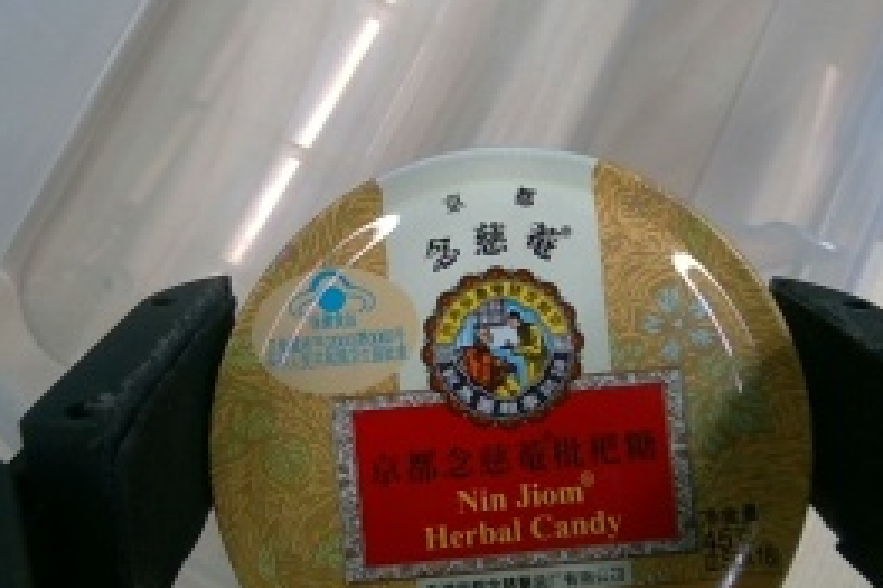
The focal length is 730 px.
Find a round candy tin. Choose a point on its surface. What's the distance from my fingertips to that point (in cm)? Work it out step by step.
Where the fingertips would meet: at (495, 324), depth ≈ 11.4 cm
Round candy tin: at (508, 435), depth ≈ 7.9 cm
Ahead = object depth − fingertip depth = 7.9 − 11.4 = -3.5 cm
Right of the fingertips ≈ -0.1 cm
Down from the fingertips ≈ 1.0 cm
Straight-line distance = √(ahead² + right² + down²) = √((-3.5)² + (-0.1)² + 1.0²) = 3.6 cm
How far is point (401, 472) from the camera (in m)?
0.079
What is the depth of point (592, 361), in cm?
7.9
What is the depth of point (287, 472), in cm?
8.0
